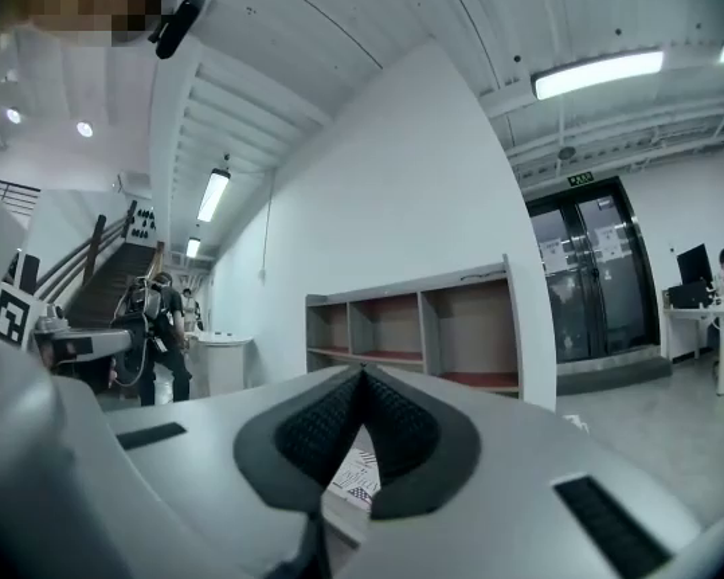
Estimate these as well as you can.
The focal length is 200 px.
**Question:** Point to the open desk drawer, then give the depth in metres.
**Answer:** I can't tell, because I don't see any open desk drawer.

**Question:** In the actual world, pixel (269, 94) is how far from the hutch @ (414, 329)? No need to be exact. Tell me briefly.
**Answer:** Straight line: 1.9 metres.

